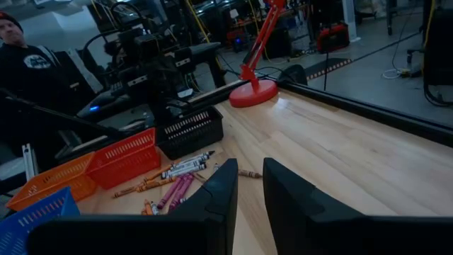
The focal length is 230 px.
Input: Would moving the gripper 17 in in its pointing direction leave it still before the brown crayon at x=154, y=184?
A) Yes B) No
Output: B
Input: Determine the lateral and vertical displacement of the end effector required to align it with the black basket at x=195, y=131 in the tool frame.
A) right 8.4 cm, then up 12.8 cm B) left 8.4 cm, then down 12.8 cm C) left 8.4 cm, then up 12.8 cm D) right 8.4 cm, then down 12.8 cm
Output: B
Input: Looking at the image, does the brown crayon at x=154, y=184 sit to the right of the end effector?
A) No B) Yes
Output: A
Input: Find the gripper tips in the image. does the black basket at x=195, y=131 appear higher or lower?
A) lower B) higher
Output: B
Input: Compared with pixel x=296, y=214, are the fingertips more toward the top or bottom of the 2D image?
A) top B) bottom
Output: A
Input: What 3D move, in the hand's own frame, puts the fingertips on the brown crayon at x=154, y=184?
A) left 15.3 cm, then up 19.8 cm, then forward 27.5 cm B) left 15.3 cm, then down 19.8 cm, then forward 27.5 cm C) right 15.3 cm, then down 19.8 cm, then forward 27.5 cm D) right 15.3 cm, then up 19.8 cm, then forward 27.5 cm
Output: B
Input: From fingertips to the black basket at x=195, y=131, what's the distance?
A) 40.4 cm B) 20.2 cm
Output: A
